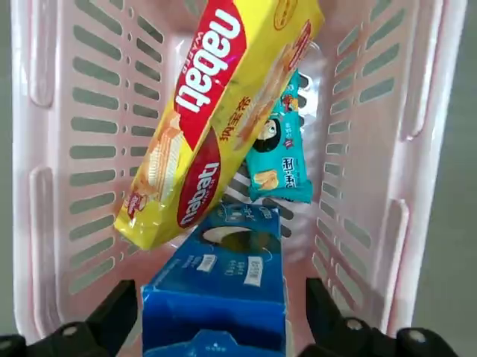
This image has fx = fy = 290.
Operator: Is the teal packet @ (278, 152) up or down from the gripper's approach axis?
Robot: It's up in the gripper's frame.
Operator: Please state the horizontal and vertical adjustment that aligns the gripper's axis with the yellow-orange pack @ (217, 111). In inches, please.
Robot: Move 0.2 in left and 3.7 in up.
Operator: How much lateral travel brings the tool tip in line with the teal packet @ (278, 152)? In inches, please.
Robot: Probably 1.6 in right.
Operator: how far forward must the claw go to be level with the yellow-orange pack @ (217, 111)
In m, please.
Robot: 0.028 m.
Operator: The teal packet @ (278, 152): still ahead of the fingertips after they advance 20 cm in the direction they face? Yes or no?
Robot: no
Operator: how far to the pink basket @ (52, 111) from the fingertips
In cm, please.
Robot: Something like 12.8 cm.
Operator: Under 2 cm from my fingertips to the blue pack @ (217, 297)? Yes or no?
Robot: no
